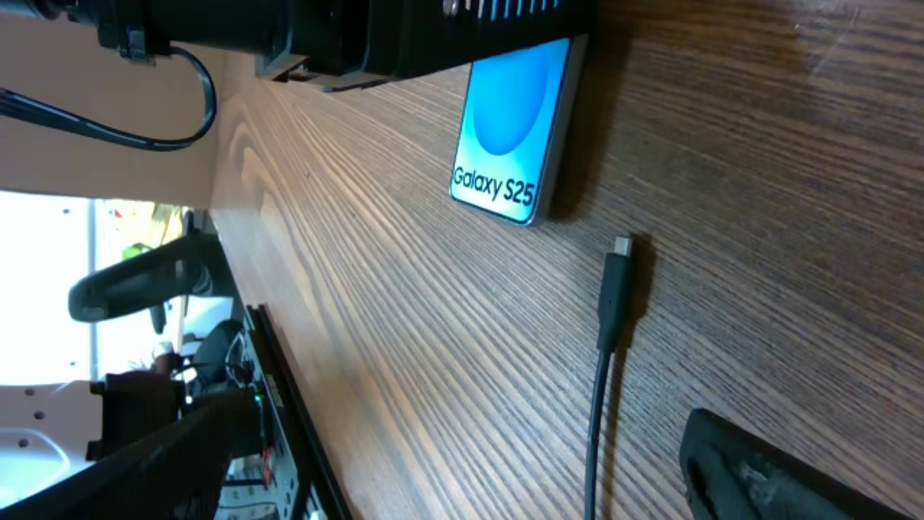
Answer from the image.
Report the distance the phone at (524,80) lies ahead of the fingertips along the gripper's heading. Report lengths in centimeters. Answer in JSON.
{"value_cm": 11.8}

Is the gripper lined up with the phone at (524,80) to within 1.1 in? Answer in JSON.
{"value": false}

